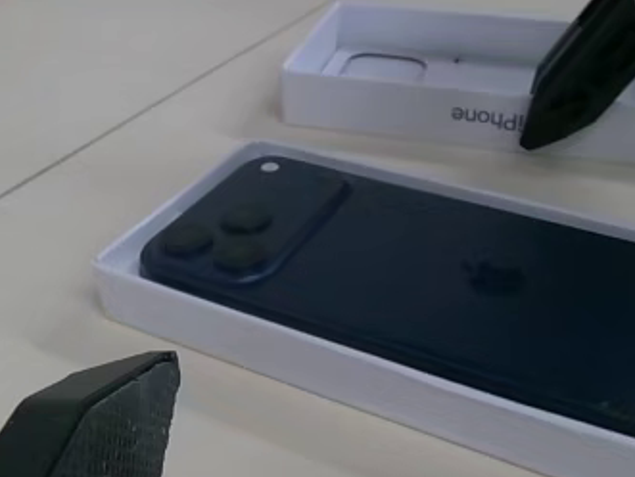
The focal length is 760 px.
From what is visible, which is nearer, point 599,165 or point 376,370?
point 376,370

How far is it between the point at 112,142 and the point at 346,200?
0.142 meters

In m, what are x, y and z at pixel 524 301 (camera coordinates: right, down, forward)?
(0.057, 0.017, 0.204)

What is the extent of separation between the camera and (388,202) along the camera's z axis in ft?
0.825

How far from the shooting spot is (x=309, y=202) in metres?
0.247

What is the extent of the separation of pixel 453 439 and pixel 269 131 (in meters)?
0.196

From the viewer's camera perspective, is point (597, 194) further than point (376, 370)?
Yes

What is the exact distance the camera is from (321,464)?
195mm

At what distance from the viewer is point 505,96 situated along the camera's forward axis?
1.037ft

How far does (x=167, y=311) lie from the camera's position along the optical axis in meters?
0.226

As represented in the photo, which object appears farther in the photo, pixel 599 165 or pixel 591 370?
pixel 599 165

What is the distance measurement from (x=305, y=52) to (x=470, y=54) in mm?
88

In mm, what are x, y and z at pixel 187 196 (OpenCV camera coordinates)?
(-44, -14, 263)

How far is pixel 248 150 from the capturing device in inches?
11.27

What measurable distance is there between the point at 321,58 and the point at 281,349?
0.226m

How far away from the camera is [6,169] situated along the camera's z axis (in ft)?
1.080

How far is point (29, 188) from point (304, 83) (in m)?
0.125

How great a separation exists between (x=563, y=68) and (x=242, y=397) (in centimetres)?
17.8

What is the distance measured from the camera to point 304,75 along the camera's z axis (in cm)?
34.6

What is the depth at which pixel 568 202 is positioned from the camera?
0.974 ft

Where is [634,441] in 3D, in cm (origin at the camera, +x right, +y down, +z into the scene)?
(7.3, 4.7, 16.5)
